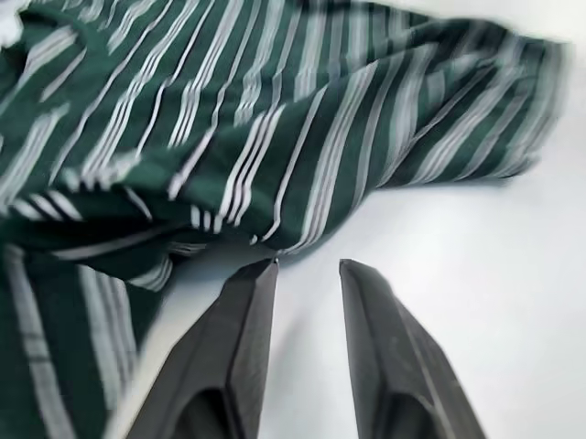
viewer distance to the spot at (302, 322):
12.9cm.
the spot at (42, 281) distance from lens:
10.0cm.
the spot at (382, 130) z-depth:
15.2cm.
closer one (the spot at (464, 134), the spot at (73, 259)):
The spot at (73, 259).
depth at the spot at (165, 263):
12.2cm.
